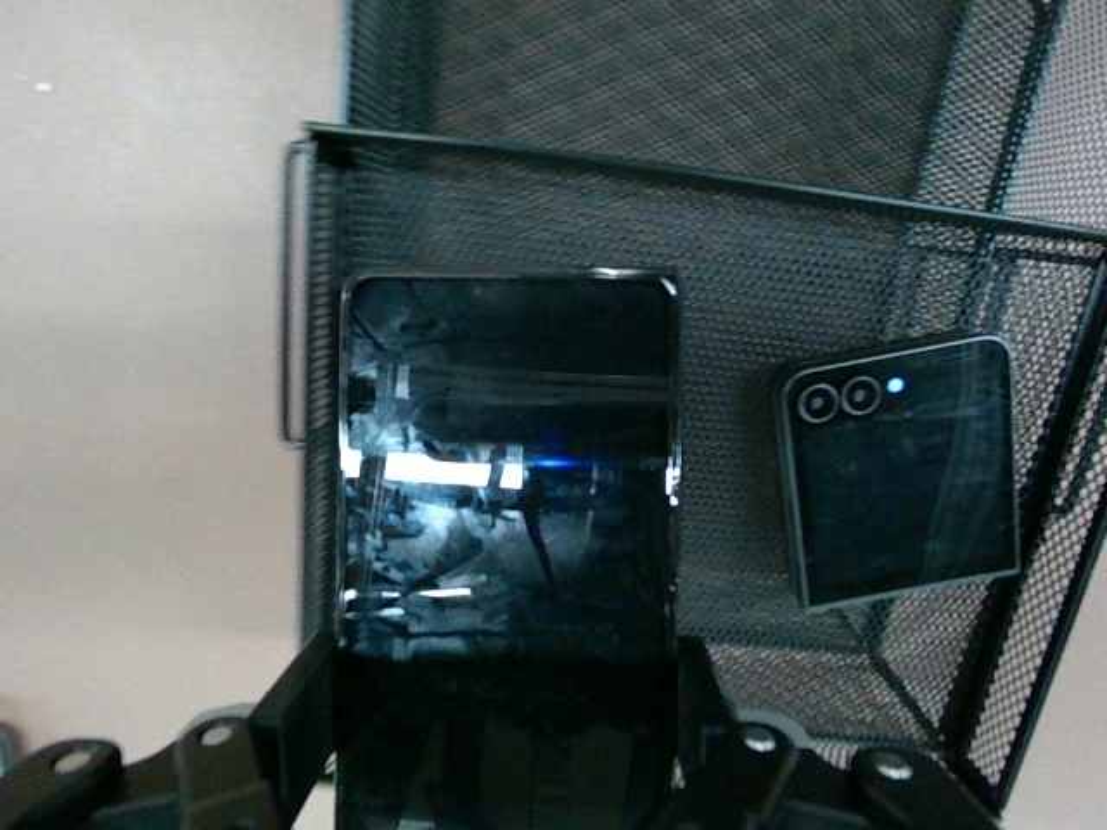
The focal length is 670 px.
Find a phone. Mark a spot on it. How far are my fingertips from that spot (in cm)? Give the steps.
Where the fingertips would meet: pixel (513, 661), depth ~ 16.4 cm
Phone: pixel (896, 453), depth ~ 20.9 cm
Ahead = object depth - fingertip depth = 20.9 - 16.4 = 4.5 cm
Right of the fingertips ~ 11.7 cm
Down from the fingertips ~ -4.8 cm
Distance = sqrt(ahead**2 + right**2 + down**2) = sqrt(4.5**2 + 11.7**2 + (-4.8)**2) = 13.4 cm
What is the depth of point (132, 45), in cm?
29.2
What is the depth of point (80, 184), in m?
0.306
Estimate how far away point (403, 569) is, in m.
0.148
